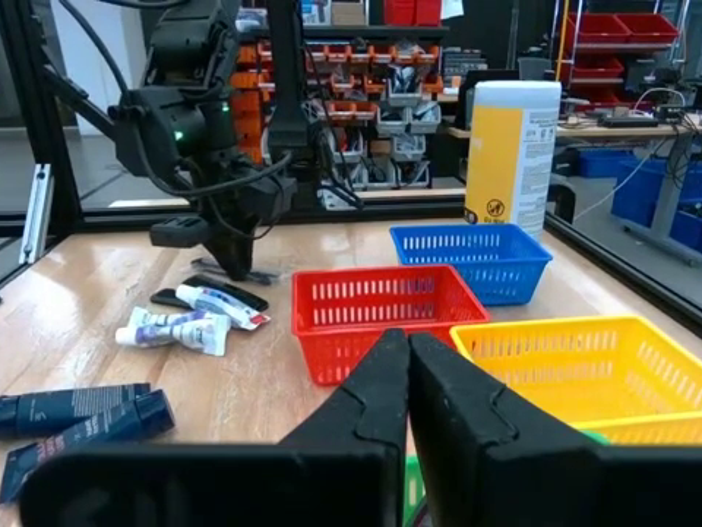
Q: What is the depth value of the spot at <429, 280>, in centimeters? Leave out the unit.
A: 47.2
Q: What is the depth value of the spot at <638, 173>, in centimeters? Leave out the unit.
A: 292.3
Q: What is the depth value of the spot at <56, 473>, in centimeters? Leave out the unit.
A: 3.4
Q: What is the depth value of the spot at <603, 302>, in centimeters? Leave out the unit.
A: 51.5
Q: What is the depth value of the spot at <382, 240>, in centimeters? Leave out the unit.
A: 71.1
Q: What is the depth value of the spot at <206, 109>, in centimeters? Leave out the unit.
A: 45.9
